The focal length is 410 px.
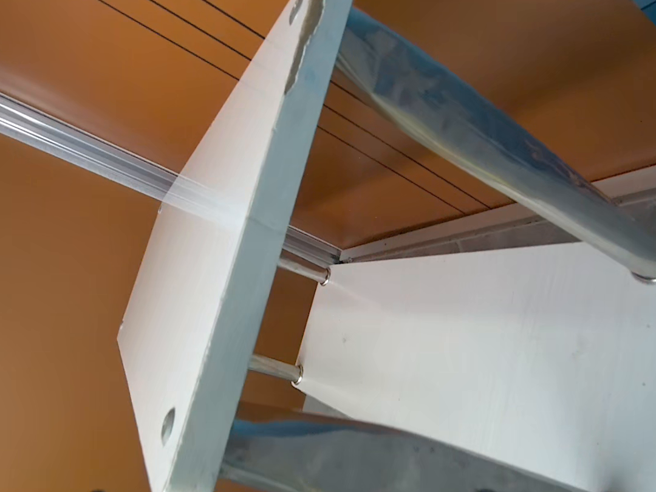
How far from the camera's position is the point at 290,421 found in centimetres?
15.3

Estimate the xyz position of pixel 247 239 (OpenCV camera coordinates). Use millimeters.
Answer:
(-28, -2, 137)

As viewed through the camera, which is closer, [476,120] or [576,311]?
[476,120]

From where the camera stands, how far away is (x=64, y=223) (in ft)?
2.10

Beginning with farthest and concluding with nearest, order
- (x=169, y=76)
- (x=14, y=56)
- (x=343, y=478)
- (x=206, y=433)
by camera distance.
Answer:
(x=14, y=56) > (x=169, y=76) > (x=343, y=478) > (x=206, y=433)

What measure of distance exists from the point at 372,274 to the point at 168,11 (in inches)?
14.64

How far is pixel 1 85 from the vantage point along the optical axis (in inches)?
22.36

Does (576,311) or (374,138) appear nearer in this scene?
(576,311)

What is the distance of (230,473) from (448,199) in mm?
493

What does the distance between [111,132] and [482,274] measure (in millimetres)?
563

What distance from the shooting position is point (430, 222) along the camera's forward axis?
0.64 meters

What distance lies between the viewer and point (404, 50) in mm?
188

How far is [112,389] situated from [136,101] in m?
0.43

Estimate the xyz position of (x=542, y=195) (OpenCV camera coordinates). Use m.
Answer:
(0.113, -0.024, 0.232)

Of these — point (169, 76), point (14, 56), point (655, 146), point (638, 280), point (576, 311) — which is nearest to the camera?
point (638, 280)

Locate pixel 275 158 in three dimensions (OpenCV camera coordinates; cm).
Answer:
(-1.9, -2.8, 14.4)

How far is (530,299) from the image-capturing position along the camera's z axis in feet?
1.19

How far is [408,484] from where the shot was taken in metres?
0.17

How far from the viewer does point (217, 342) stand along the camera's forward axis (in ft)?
0.42

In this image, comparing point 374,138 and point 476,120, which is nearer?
point 476,120

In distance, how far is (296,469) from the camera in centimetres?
14.7

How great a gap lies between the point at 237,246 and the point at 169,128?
1.627 feet

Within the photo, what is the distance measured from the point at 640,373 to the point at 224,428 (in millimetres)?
278
